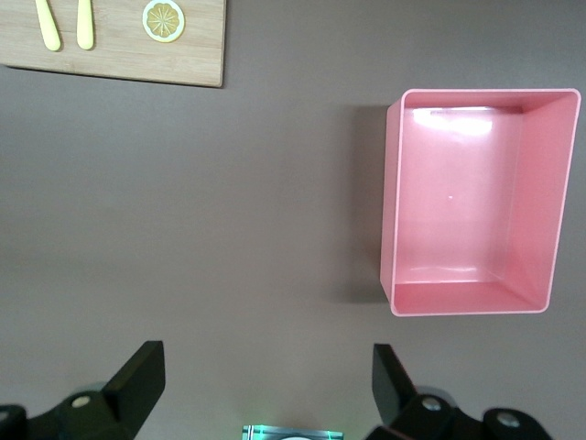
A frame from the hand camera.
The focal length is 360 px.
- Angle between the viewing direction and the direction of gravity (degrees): 12 degrees
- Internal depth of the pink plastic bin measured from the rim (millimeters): 97 mm
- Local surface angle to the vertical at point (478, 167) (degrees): 90 degrees
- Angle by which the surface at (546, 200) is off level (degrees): 86 degrees
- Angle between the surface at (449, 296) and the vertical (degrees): 3 degrees
